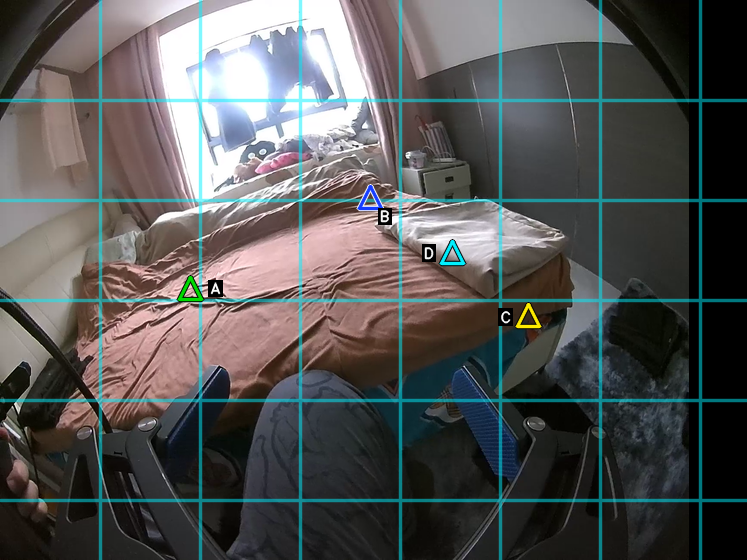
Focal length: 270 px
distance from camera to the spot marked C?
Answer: 39.0 centimeters
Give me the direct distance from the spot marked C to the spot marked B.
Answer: 68.2 centimeters
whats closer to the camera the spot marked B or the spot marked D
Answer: the spot marked D
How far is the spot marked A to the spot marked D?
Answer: 63.7 centimeters
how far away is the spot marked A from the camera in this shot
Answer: 65.7 centimeters
